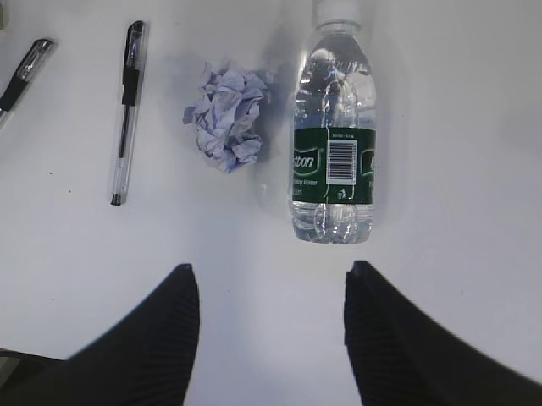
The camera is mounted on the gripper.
**Which is closer to the camera if you compare the waste paper at pixel (x=228, y=115) and point (x=126, y=268)? Use a full sentence.**
Measured from the camera, the closer of the waste paper at pixel (x=228, y=115) and point (x=126, y=268) is the waste paper at pixel (x=228, y=115).

**Which is nearer in depth, point (x=509, y=393) or point (x=312, y=36)? Use a full sentence.**
For point (x=509, y=393) versus point (x=312, y=36), closer to the camera is point (x=509, y=393).

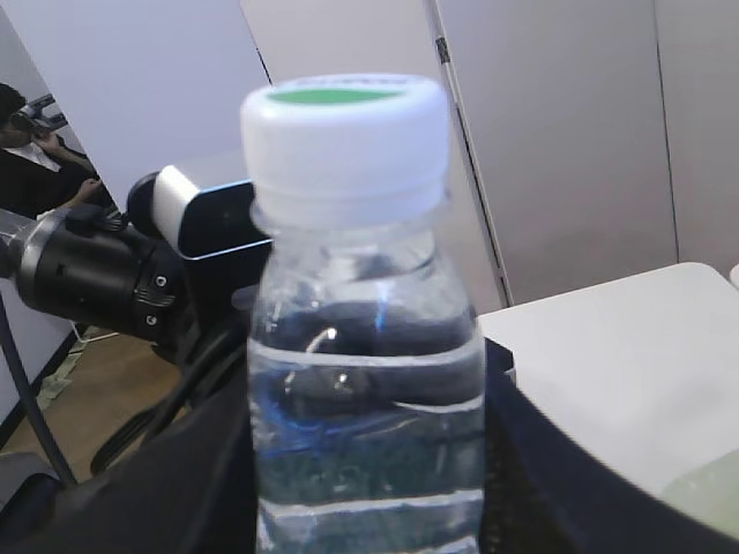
**Which is closer to the camera if you compare point (x=694, y=354) and point (x=410, y=55)? Use a full sentence.**
Measured from the camera, the closer of point (x=694, y=354) and point (x=410, y=55) is point (x=694, y=354).

**Which is nearer in depth, point (x=215, y=35) or point (x=594, y=249)? Use a full sentence.**
For point (x=215, y=35) versus point (x=594, y=249), closer to the camera is point (x=215, y=35).

